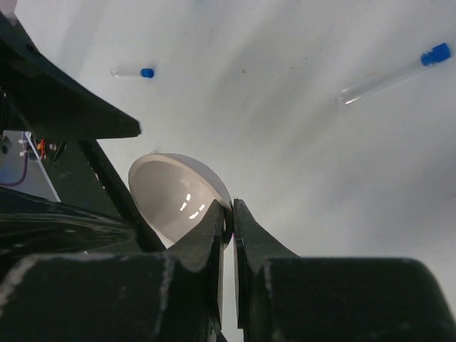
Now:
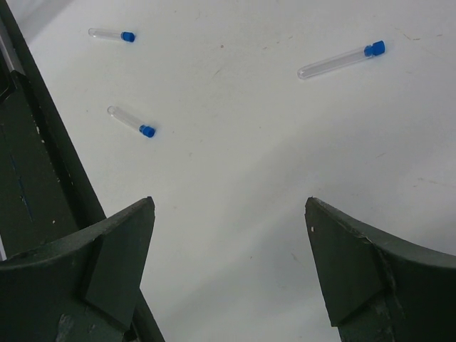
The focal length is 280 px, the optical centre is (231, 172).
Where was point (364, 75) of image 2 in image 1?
[423, 91]
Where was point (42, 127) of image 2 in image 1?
[99, 171]
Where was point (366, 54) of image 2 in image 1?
[424, 63]
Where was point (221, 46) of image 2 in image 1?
[243, 72]
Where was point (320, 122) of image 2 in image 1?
[371, 158]
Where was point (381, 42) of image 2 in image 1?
[444, 45]
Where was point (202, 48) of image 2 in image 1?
[223, 77]
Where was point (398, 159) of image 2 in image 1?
out of view
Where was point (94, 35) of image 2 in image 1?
[116, 74]
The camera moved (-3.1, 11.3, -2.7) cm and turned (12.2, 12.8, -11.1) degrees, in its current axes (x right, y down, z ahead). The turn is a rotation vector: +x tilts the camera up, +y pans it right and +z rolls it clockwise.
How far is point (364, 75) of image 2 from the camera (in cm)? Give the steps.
Match in image 1: (423, 91)
Lens distortion: small
Without the rotation = (423, 91) rotated by (-12.2, -12.8, 11.1) degrees = (344, 185)
Disparity in y = 185 - 75 = 110 px
Pixels from centre = 185 - 172 = 13 px
Depth = (focal length * move down - pixels from centre * move ahead) / disparity = (280 * 11.3 - 13 * (-2.7)) / 110 = (3164 - (-35.1)) / 110 = 3199.1 / 110 = 29.1 cm
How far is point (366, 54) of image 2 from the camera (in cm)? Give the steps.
Match in image 1: (424, 63)
Lens distortion: small
Without the rotation = (424, 63) rotated by (-12.2, -12.8, 11.1) degrees = (346, 163)
Disparity in y = 163 - 54 = 109 px
Pixels from centre = 163 - 172 = -9 px
Depth = (focal length * move down - pixels from centre * move ahead) / disparity = (280 * 11.3 - (-9) * (-2.7)) / 109 = (3164 - 24.3) / 109 = 3139.7 / 109 = 28.8 cm
